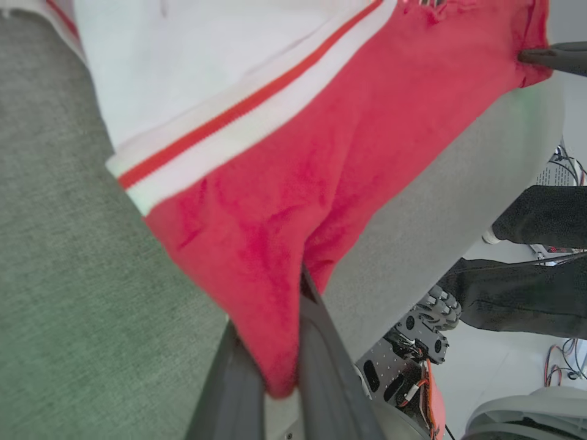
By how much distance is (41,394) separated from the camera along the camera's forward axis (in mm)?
95

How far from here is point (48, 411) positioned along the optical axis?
0.318ft

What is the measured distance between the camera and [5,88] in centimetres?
8.5

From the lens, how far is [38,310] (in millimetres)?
93

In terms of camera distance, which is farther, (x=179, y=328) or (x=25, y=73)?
(x=179, y=328)

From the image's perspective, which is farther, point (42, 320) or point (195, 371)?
point (195, 371)

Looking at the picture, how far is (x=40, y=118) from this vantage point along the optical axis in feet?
0.295

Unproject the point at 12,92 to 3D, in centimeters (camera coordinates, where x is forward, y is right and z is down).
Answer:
(8.6, -8.8, -4.0)

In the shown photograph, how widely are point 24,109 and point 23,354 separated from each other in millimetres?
78

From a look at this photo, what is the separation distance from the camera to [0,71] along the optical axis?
0.084m

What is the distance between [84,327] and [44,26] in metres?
0.101

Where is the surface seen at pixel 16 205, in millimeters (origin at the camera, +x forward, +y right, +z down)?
(88, -86, -5)

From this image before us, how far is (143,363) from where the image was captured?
11.3cm

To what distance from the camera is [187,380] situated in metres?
0.125

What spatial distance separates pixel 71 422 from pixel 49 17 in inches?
5.40

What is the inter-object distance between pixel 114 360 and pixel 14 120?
0.088m

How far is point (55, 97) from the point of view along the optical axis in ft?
0.301

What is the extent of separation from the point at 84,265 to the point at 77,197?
0.023 meters

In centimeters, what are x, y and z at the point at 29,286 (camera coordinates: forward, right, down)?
(9.1, -8.4, 2.1)

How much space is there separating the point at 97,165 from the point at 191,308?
6.4 cm
